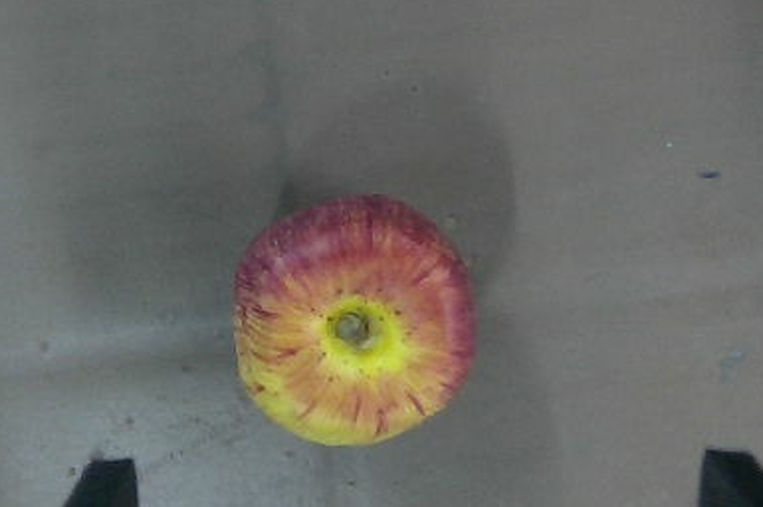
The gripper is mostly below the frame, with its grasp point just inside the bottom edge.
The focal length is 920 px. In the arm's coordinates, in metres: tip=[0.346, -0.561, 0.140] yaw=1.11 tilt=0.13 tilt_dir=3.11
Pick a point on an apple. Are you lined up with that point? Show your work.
Apple: pixel (351, 286)
Going straight down, the gripper lands at: (410, 380)
Error right in the image ≈ -0.014 m
Error up in the image ≈ 0.024 m
Image right, in the arm's axes = (cos(yaw), sin(yaw)) = (cos(1.11), sin(1.11)) = (0.445, 0.896)
Image up, in the arm's axes = (-sin(yaw), cos(yaw)) = (-0.896, 0.445)
Move = error right × image right + error up × image up = -0.014 × (0.445, 0.896) + 0.024 × (-0.896, 0.445) = (-0.028, -0.002) m
Goal = tip + move = (0.346, -0.561) + (-0.028, -0.002) = (0.318, -0.563) m
Length of the move = √((-0.028)² + (-0.002)²) = 0.028 m
Lined up (within 0.02 m)? 0.028 ≥ 0.02, so no
